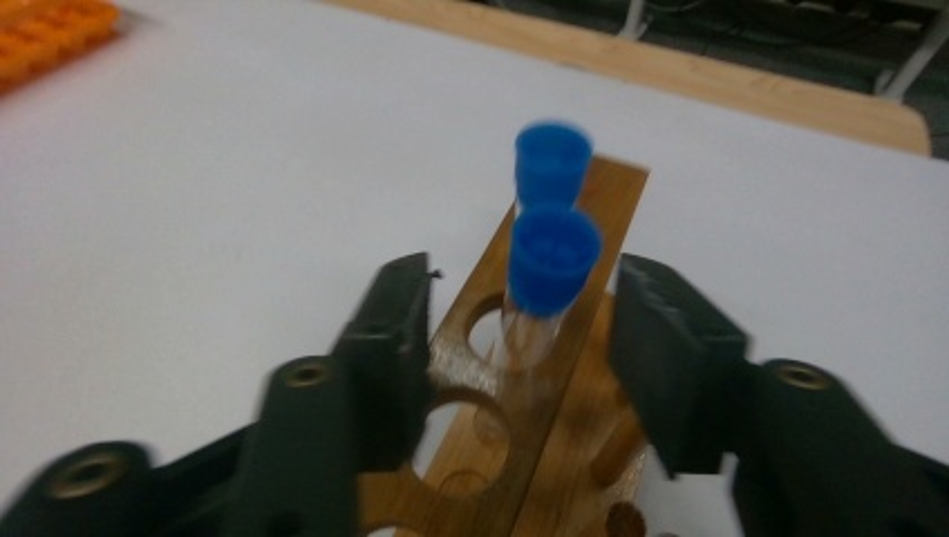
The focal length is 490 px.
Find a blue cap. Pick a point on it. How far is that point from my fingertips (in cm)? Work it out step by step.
Where the fingertips would meet: at (512, 296), depth ≈ 11.2 cm
Blue cap: at (556, 238), depth ≈ 8.3 cm
Ahead = object depth − fingertip depth = 8.3 − 11.2 = -2.9 cm
Right of the fingertips ≈ 0.5 cm
Down from the fingertips ≈ -1.2 cm
Distance = √(ahead² + right² + down²) = √((-2.9)² + 0.5² + (-1.2)²) = 3.2 cm
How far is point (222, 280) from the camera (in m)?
0.238
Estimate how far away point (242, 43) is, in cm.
37.7
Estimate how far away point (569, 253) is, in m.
0.081
